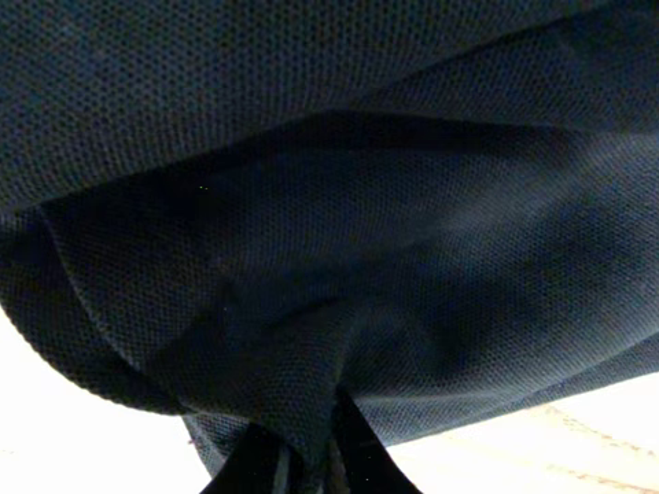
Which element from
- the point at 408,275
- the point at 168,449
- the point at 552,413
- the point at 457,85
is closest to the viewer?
the point at 457,85

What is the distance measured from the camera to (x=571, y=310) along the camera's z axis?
9.3 cm

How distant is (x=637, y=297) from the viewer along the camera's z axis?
9.3 centimetres

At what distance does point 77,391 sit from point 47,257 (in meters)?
0.045

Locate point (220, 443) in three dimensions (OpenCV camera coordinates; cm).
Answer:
(-2.1, 3.7, 8.3)

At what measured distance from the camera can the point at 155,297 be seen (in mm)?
72

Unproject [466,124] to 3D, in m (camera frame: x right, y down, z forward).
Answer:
(0.024, -0.022, 0.079)

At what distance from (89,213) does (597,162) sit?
0.092 meters

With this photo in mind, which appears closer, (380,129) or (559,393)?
(380,129)

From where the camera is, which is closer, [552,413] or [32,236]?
[32,236]

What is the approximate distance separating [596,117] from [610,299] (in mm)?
39

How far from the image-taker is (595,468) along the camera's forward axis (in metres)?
0.149

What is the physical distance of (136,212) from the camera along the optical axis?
7.1cm

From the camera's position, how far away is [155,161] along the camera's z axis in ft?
0.203

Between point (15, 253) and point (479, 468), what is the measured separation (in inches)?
5.41

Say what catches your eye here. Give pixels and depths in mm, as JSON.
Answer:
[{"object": "black cloth", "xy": [319, 206], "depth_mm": 77}]

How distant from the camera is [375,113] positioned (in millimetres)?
74

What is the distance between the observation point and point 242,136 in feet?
0.209
